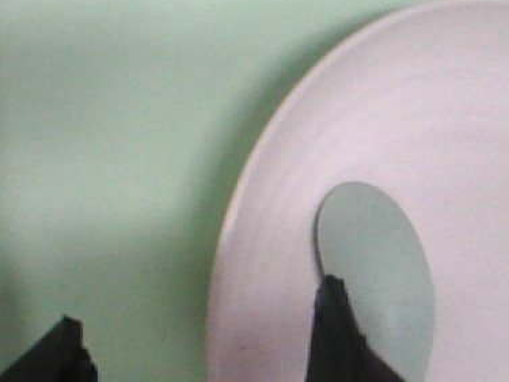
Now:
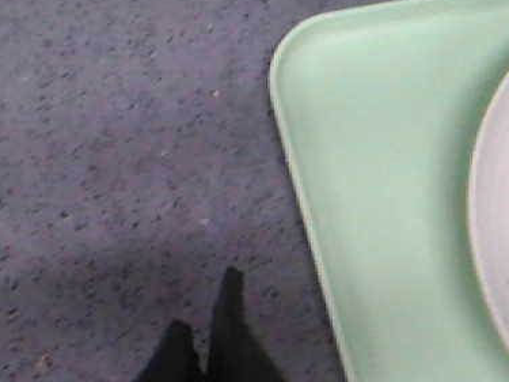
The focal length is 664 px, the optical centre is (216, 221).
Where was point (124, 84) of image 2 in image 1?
out of view
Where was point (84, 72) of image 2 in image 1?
out of view
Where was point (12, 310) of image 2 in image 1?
out of view
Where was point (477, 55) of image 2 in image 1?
[260, 50]
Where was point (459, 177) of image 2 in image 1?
[213, 228]
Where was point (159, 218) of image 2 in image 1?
out of view
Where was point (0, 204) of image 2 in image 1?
out of view
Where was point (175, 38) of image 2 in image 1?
out of view
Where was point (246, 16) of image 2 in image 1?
out of view
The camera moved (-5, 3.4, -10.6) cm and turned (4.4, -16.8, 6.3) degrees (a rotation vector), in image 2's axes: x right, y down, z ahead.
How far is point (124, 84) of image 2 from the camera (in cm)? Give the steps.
Same point in image 1: out of view, so can't triangulate
Depth by eye ≈ 30.6 cm
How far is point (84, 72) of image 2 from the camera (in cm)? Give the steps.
Same point in image 1: out of view, so can't triangulate
Depth by eye ≈ 30.7 cm
